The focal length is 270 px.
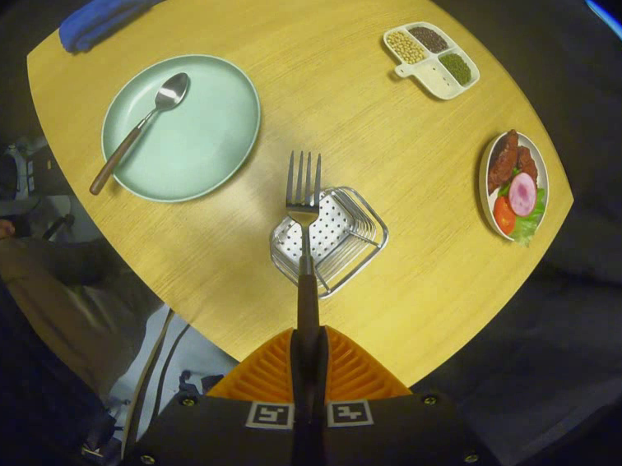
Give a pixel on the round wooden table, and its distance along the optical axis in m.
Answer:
(322, 84), 0.300 m

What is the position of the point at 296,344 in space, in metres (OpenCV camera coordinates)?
(-0.007, 0.063, 0.122)

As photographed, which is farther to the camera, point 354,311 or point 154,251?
point 354,311

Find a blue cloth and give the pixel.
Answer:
(108, 14)

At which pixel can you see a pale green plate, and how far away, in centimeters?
[206,141], 28.5 centimeters

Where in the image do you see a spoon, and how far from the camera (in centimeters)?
(141,129), 25.2 centimeters

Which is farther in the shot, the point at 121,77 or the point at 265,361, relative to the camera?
the point at 121,77

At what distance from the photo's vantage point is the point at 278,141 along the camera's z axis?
305 millimetres

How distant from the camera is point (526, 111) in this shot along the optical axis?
0.35 m

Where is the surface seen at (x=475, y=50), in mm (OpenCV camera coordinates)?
(313, -395, 320)

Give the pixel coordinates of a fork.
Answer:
(304, 199)

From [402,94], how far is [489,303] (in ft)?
1.37

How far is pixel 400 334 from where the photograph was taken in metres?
0.36

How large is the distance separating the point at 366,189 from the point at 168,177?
0.799 feet

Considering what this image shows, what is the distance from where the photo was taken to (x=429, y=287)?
359 mm

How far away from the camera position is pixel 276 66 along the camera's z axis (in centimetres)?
28.7

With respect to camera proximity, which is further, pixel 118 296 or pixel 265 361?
pixel 118 296

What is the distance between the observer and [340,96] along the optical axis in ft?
1.00

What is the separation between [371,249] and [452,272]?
145mm

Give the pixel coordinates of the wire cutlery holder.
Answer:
[355,236]

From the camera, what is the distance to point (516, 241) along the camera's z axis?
1.163 feet

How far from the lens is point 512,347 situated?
0.44 metres

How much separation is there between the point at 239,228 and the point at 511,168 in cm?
41.1
